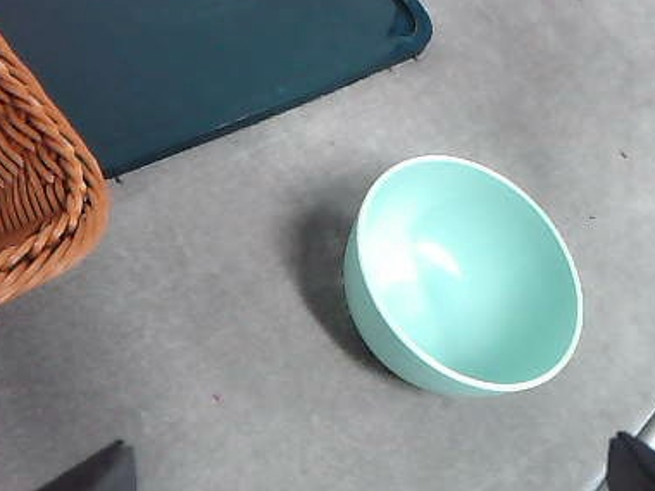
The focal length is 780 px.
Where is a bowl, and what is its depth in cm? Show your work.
Position in the image: (466, 276)
Opposite edges: (343, 275), (576, 275)
Apparent span = 576 − 343 = 233 px
Actual span ≈ 11.7 cm
Distance = focal length × actual span / apparent span = 780 × 11.7 / 233 = 39.2 cm
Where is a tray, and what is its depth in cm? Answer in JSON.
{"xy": [157, 2], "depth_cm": 41.1}
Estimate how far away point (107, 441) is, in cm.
30.5
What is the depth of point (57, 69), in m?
0.365
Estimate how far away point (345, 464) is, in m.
0.346
